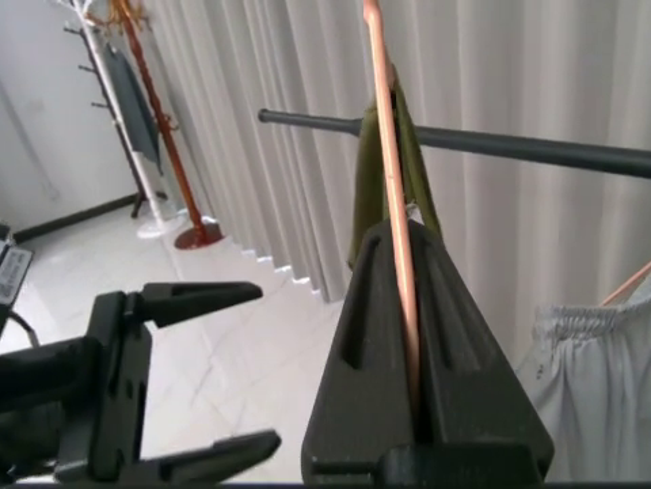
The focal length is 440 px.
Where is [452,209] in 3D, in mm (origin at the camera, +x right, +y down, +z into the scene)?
(408, -112, 1376)

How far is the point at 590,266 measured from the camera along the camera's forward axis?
1.093 meters

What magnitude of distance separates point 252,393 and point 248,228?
1320 millimetres

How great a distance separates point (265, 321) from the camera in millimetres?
2272

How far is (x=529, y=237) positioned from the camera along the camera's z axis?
1.211m

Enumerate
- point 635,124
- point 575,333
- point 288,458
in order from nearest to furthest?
point 575,333 → point 635,124 → point 288,458

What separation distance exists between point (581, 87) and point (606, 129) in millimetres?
112

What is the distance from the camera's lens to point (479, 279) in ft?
4.540

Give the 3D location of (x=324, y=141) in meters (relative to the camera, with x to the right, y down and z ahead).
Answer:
(0.001, -0.419, 1.796)

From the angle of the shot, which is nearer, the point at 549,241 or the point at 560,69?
the point at 560,69

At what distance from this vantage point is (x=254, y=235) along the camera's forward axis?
2907 millimetres

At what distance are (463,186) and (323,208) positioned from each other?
85.0 cm

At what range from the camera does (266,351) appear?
2.052m

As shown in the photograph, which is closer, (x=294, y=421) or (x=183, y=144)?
(x=294, y=421)

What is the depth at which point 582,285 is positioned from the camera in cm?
113.2

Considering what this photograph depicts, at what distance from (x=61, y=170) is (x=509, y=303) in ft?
13.081

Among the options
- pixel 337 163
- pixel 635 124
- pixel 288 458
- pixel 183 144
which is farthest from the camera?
pixel 183 144

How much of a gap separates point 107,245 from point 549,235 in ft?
11.173

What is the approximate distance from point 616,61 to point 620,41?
40mm

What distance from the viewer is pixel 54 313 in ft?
8.997

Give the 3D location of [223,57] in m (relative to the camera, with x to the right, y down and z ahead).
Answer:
(-0.517, -0.954, 2.274)

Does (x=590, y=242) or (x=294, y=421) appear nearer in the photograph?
(x=590, y=242)

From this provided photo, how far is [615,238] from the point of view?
1009 millimetres
